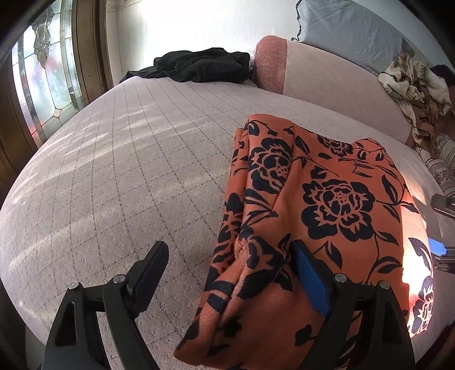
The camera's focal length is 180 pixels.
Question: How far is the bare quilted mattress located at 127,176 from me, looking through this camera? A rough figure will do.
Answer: 174 mm

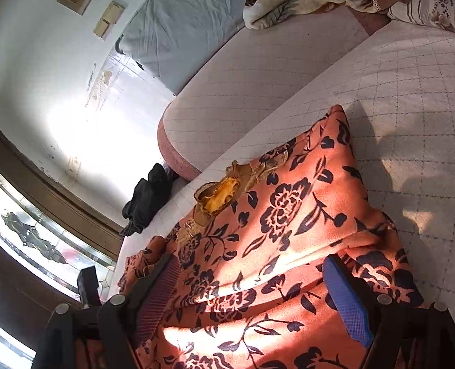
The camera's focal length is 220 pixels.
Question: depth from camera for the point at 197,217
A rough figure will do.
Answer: 416 mm

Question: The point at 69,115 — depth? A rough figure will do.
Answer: 881 mm

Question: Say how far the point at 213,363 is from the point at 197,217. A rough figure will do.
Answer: 286 mm

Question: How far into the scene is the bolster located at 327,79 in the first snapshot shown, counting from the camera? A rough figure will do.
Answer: 409 mm

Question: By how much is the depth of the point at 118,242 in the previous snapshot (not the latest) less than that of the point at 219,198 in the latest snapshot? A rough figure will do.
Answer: 269 mm

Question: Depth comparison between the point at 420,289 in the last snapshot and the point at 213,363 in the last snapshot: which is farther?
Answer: the point at 213,363 in the last snapshot

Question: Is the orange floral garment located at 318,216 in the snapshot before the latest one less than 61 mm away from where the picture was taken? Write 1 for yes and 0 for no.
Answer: 0

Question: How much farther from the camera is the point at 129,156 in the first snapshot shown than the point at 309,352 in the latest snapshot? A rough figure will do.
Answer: 89 mm

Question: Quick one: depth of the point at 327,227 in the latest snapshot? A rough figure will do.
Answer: 152 mm

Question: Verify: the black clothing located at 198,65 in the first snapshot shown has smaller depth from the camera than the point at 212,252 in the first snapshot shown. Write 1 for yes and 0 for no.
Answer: 0

